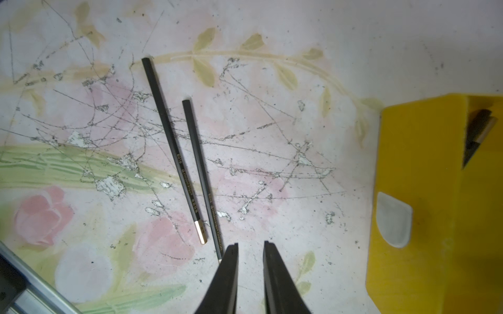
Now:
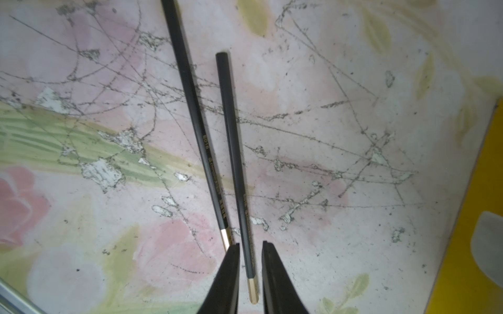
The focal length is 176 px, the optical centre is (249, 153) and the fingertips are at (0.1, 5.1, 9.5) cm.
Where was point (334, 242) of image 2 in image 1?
[282, 227]
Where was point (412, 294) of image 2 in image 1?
[352, 267]
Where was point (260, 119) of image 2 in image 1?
[216, 140]
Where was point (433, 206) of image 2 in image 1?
[352, 193]
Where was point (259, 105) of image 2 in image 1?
[214, 131]
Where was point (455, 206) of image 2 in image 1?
[369, 192]
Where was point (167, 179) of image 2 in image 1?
[155, 187]
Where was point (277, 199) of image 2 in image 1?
[234, 196]
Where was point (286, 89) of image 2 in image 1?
[231, 119]
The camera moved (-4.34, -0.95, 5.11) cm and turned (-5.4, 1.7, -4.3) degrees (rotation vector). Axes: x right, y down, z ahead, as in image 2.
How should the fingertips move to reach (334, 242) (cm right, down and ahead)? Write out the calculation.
Same point in image 1: (282, 227)
Lens distortion: small
Corrected for the turn = (282, 227) rotated by (5.4, -1.7, 4.3) degrees = (271, 210)
Shift in x = 271 - 334 = -63 px
Pixels from centre = 271 - 249 = 22 px
Depth = (focal length × move right - pixels from centre × move ahead) / shift = (176 × (-4.34) - 22 × 5.11) / (-63) = (-763.84 - 112.42) / (-63) = -876.26 / (-63) = 13.9 cm
Right of the camera ≈ 6.7 cm
Down from the camera ≈ 6.6 cm
Offset = (right, down, depth) - fingertips = (6.7, 6.6, 13.9) - (0.1, 5.1, 9.5) = (6.6, 1.5, 4.4) cm
Between the fingers? no
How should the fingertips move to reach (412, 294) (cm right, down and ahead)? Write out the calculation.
Same point in image 1: (352, 267)
Lens distortion: small
Corrected for the turn = (352, 267) rotated by (5.4, -1.7, 4.3) degrees = (332, 250)
Shift in x = 332 - 412 = -80 px
Pixels from centre = 332 - 249 = 83 px
Depth = (focal length × move right - pixels from centre × move ahead) / shift = (176 × (-4.34) - 83 × 5.11) / (-80) = (-763.84 - 424.13) / (-80) = -1187.97 / (-80) = 14.8 cm
Right of the camera ≈ 13.8 cm
Down from the camera ≈ 11.1 cm
Offset = (right, down, depth) - fingertips = (13.8, 11.1, 14.8) - (0.1, 5.1, 9.5) = (13.7, 6.0, 5.3) cm
Between the fingers? no
